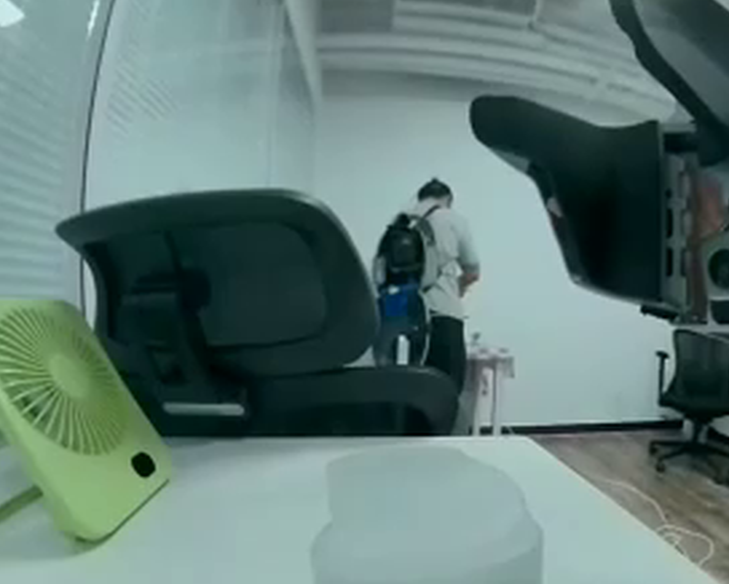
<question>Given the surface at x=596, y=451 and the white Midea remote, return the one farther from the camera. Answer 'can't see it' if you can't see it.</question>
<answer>can't see it</answer>
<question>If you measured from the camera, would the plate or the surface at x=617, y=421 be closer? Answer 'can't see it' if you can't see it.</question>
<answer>can't see it</answer>
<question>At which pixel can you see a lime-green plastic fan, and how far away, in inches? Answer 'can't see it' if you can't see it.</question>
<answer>x=62, y=421, 9 inches</answer>
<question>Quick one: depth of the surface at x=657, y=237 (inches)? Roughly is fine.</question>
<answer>Around 7 inches.</answer>
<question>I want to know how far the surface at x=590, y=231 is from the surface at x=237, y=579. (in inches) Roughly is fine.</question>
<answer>Around 10 inches.</answer>
